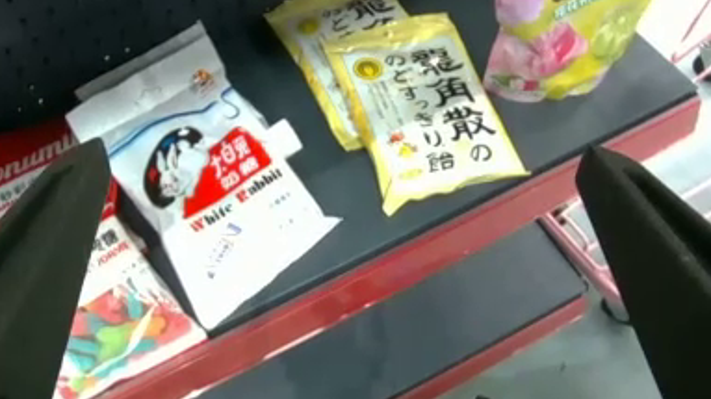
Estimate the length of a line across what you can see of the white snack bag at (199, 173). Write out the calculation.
Physical span ≈ 20.8 cm
Edges: (130, 76), (273, 278)
Apparent span = √((273 − 130)² + (278 − 76)²) = 247 px
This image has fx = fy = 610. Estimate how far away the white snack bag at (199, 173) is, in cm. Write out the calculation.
Depth = focal length × physical span / apparent span = 610 × 20.8 / 247 = 51.4 cm
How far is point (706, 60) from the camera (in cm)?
115.7
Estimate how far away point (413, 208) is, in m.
0.522
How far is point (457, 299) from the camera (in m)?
0.901
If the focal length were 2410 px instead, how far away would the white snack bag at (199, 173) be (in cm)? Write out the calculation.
Depth = focal length × physical span / apparent span = 2410 × 20.8 / 247 = 202.9 cm
